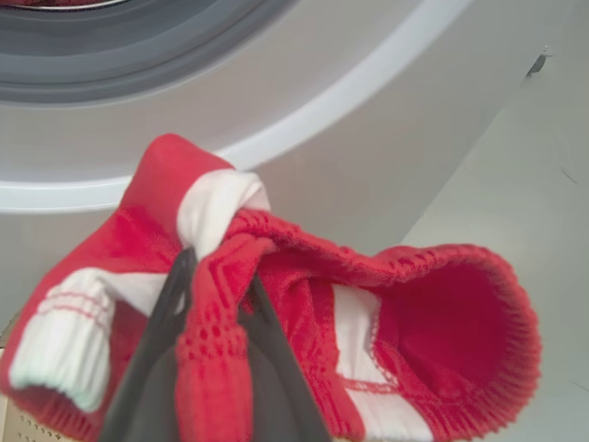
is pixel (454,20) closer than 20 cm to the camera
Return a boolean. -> false
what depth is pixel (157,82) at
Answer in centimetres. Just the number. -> 23.1
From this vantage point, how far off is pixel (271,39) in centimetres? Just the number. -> 23.2
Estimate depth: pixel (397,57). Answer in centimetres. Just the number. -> 25.3
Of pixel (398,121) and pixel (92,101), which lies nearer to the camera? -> pixel (92,101)
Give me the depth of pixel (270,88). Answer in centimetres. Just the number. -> 25.8
